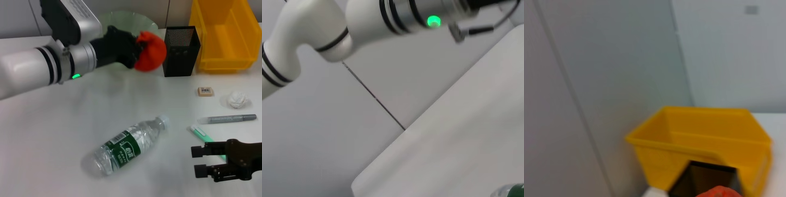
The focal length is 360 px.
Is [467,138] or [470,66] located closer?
[467,138]

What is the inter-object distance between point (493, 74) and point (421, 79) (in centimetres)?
20.1

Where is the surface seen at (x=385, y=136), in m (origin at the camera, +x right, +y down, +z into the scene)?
(-0.018, 0.097, 0.918)

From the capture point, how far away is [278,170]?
85.3cm

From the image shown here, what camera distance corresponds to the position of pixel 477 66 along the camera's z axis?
918 mm

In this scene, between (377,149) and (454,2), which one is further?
(377,149)

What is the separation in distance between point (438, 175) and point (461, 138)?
89mm

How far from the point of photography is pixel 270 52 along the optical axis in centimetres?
49.9

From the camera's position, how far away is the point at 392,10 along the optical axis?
17.29 inches

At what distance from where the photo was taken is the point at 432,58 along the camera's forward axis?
93.2 centimetres

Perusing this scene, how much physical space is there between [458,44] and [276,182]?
56.0cm

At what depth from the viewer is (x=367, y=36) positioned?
47.6cm

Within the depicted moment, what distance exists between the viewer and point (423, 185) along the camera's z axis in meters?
0.610

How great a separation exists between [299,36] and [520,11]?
628 mm

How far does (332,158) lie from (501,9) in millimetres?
580

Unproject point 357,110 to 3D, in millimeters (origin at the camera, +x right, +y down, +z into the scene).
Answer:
(-87, 29, 894)

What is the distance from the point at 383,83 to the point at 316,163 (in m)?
0.252

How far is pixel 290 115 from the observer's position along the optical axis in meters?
0.850

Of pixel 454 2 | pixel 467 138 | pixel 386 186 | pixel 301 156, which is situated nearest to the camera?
pixel 454 2

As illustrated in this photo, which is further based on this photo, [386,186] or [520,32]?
[520,32]

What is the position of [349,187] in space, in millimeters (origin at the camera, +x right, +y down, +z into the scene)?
(-107, 221, 900)

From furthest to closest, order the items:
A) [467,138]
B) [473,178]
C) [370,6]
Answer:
[467,138]
[473,178]
[370,6]

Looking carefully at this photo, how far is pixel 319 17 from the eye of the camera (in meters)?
0.464
